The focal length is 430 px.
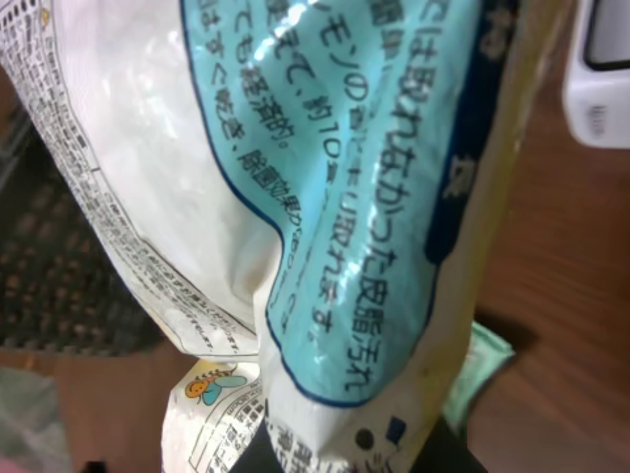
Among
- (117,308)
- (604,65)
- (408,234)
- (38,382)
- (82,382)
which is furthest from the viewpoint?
(38,382)

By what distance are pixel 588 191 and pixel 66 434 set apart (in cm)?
83.7

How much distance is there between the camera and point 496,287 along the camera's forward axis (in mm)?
327

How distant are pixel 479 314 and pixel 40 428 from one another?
37.55 inches

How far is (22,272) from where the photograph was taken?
520mm

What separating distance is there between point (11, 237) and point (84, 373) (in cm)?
37.8

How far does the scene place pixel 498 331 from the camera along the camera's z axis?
0.312 m

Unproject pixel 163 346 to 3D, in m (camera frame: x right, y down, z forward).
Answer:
(-0.220, 0.160, 0.632)

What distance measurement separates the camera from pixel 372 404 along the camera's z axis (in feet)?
0.200

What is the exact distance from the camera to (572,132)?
33.4cm

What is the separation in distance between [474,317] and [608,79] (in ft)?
0.621

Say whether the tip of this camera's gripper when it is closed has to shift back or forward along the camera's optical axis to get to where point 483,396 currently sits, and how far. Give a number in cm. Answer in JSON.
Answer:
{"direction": "forward", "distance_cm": 20.5}

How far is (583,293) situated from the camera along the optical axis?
283 millimetres

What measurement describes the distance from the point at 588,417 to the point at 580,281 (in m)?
0.088

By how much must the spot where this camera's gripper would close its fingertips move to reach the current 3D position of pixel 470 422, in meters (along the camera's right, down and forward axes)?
(0.107, 0.099, 0.205)

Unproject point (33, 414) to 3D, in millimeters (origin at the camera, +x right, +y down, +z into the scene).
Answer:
(-578, 366, 903)

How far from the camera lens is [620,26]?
0.266 meters

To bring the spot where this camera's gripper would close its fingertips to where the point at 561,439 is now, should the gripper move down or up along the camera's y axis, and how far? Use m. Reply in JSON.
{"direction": "down", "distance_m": 0.093}

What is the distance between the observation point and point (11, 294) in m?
0.514

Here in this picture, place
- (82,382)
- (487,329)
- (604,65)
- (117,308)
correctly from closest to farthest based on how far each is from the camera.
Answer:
1. (604,65)
2. (487,329)
3. (117,308)
4. (82,382)

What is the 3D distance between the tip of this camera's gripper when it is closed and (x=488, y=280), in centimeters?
27.3

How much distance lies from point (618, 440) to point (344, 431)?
26.5cm

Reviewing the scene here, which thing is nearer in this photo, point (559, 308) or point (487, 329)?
point (559, 308)

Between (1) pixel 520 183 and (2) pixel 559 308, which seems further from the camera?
(1) pixel 520 183

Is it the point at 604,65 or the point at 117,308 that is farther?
the point at 117,308

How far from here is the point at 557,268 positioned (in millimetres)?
301

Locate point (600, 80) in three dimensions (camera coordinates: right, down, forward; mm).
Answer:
(187, -102, 267)
